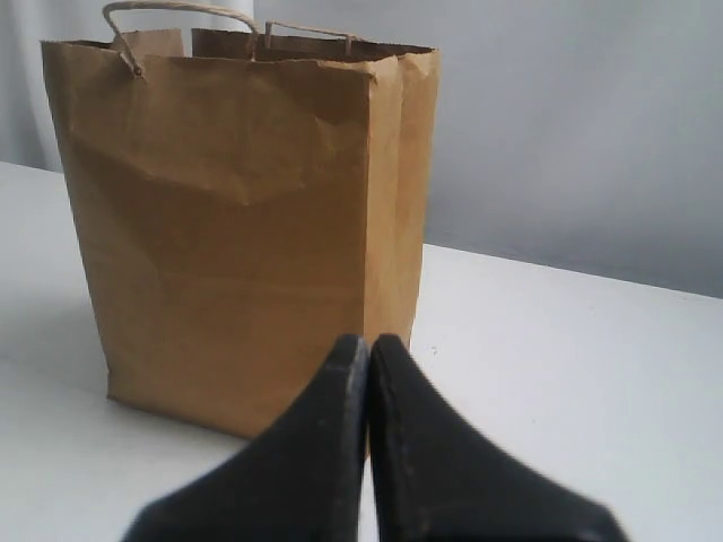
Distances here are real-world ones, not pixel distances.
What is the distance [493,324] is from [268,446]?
0.526 meters

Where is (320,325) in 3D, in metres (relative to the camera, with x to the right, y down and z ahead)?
(-0.024, 0.048, 0.337)

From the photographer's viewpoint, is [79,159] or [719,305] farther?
[719,305]

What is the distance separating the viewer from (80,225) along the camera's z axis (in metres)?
0.363

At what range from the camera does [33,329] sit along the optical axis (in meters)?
0.527

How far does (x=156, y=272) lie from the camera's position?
1.158 ft

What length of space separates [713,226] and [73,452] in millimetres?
734

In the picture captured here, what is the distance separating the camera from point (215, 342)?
36.4 cm

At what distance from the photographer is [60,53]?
12.51 inches

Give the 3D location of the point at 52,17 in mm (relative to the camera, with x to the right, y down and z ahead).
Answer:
(-460, -342, 840)

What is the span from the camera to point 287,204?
12.18 inches

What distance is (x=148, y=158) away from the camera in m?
0.323

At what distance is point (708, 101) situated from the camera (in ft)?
2.152

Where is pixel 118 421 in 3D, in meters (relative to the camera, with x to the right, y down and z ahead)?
(-0.182, 0.133, 0.423)

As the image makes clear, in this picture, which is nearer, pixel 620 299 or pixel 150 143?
pixel 150 143

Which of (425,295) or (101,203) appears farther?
(425,295)

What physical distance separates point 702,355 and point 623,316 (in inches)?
3.27

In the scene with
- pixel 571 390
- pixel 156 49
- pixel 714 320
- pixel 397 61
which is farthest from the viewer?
pixel 714 320

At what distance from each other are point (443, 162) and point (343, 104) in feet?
1.696

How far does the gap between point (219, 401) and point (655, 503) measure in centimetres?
30.6

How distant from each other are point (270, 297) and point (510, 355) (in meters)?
0.287

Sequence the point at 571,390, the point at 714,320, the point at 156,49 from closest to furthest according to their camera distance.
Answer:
the point at 156,49 < the point at 571,390 < the point at 714,320

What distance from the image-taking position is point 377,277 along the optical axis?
34.4cm
